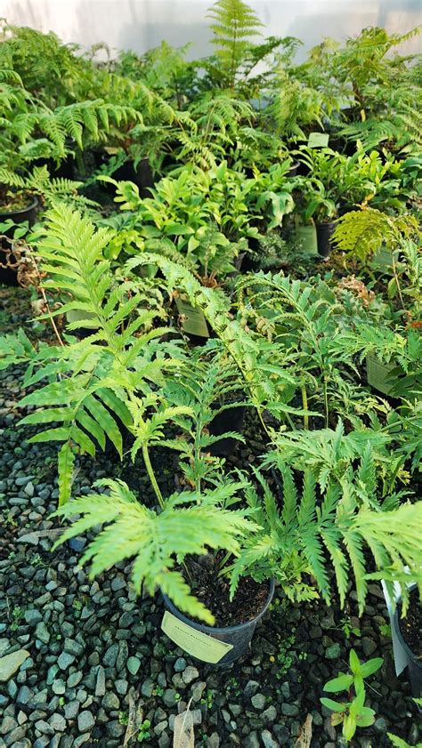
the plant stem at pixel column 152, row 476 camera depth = 90.8 centimeters
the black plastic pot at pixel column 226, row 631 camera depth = 91.6 centimeters
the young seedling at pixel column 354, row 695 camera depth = 96.5 centimeters
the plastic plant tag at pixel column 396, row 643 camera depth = 93.5 centimeters
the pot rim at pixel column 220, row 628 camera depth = 91.8 centimeters
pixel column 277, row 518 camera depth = 89.0 centimeters
